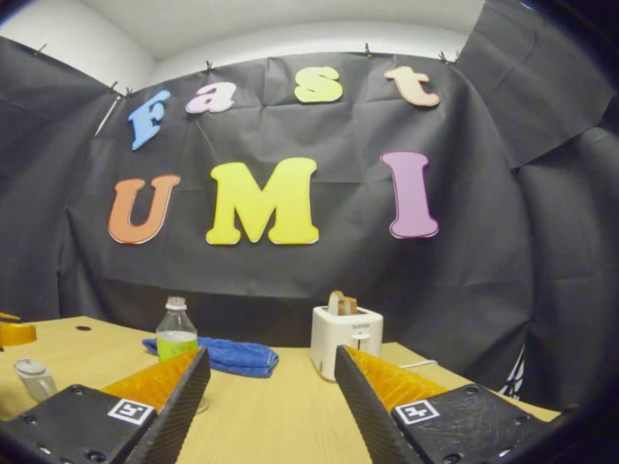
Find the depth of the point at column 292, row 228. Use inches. Approx. 29.6 in.
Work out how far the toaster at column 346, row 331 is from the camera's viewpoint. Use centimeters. Approx. 44.9 cm.
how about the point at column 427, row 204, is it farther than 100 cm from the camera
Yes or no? No.
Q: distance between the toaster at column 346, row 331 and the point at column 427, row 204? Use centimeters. Approx. 48.5 cm.
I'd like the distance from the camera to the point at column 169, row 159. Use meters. Approx. 0.888 m.
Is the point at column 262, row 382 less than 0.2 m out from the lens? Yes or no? No.
